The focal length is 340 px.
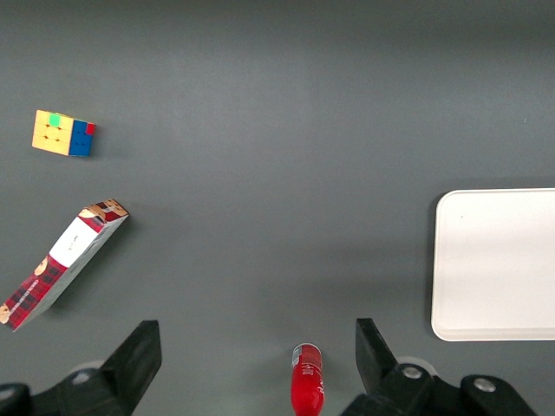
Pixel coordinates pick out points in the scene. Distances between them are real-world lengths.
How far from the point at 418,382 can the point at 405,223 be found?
0.506 m

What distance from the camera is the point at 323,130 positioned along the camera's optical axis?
552 mm

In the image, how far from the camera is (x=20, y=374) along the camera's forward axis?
62.8cm

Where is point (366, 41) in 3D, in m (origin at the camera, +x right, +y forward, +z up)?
(0.137, 0.531, 0.273)

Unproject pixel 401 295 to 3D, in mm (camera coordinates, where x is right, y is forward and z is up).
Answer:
(213, 590, -145)

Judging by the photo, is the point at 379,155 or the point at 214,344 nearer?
the point at 379,155

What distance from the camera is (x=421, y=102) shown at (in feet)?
1.780

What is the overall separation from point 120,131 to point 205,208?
0.625 feet

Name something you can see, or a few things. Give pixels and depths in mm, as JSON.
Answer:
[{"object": "red cookie box", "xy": [60, 264], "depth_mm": 503}, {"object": "pale pinkish-beige tray", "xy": [499, 264], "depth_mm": 578}, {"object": "colour cube", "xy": [63, 133], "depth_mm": 503}, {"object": "red bottle", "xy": [307, 379], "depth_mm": 513}]

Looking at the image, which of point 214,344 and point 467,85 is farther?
point 214,344

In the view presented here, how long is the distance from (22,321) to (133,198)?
0.253 m

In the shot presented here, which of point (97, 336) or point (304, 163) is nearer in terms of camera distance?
point (304, 163)

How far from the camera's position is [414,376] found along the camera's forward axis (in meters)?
0.099

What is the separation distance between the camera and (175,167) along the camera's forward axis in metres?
0.565

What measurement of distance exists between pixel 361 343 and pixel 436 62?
53.8 cm

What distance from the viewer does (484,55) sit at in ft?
1.742

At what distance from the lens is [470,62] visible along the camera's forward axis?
1.748 ft

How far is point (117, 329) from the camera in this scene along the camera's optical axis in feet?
1.998
